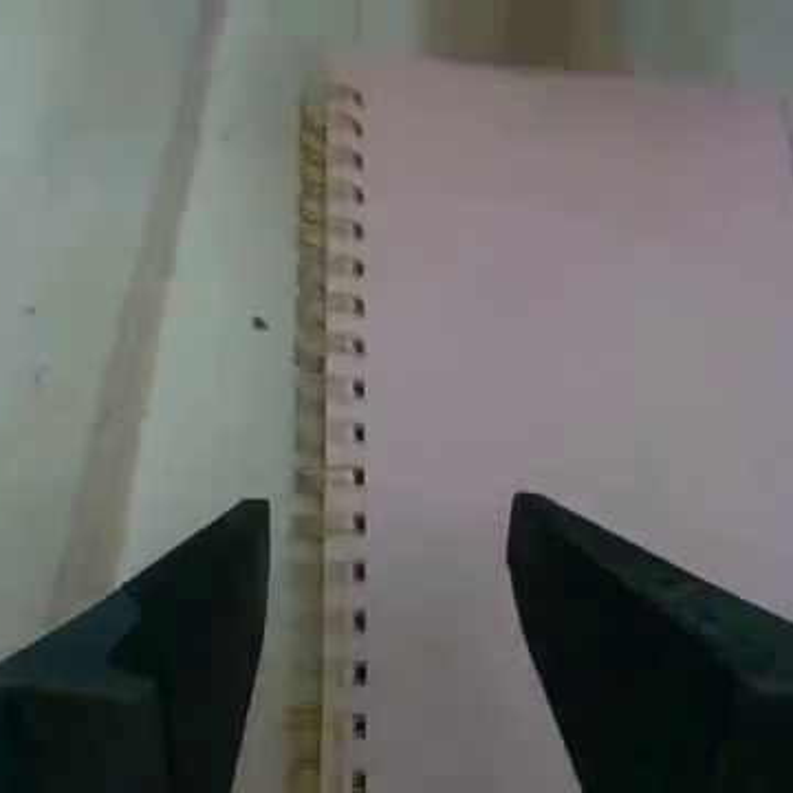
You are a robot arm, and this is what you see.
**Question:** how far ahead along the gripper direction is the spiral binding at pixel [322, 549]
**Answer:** 2.4cm

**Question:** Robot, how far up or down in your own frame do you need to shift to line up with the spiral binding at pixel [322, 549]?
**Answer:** down: 2.0cm

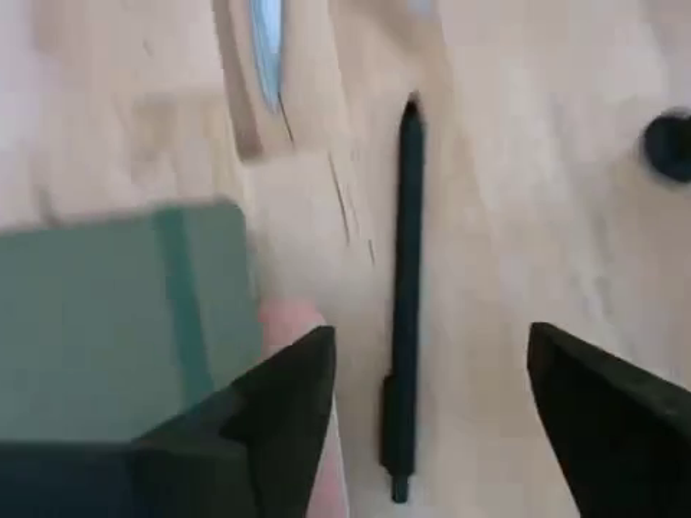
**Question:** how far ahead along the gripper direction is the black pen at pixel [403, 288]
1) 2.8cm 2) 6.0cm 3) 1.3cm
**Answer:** 2)

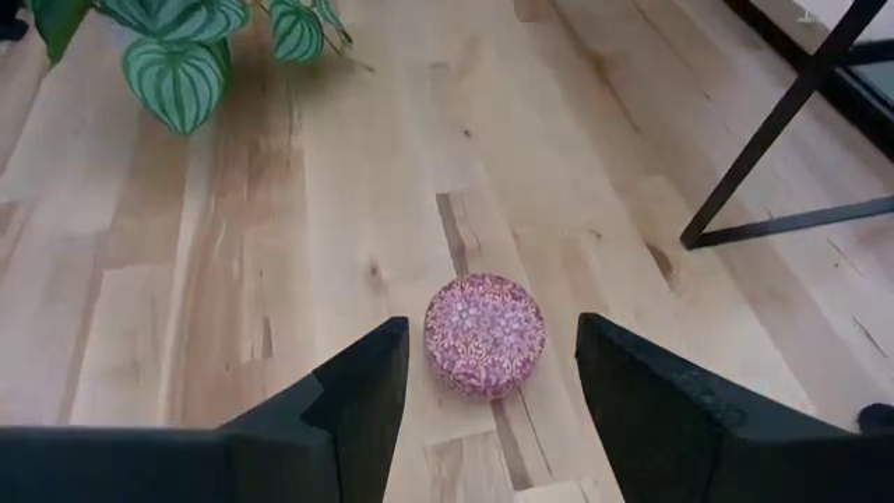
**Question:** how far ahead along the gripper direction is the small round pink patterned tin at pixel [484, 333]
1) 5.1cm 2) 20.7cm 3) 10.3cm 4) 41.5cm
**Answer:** 3)

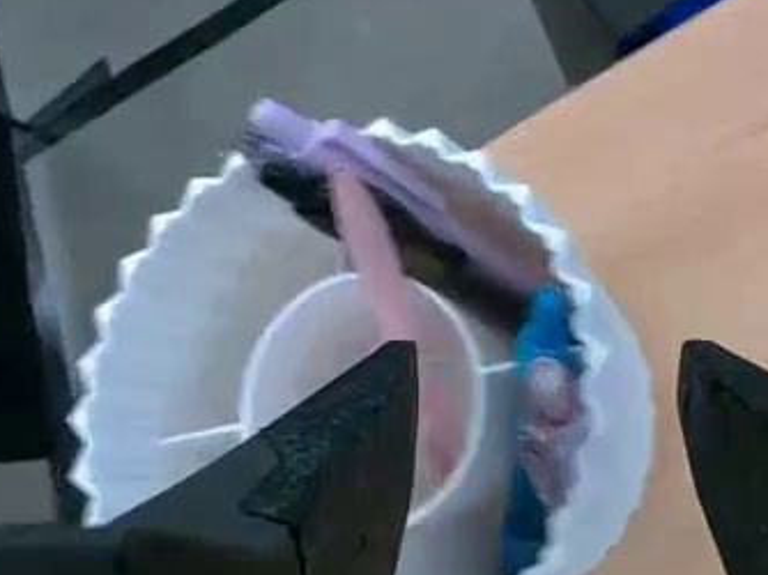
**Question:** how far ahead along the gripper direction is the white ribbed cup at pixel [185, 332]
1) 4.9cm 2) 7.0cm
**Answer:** 2)

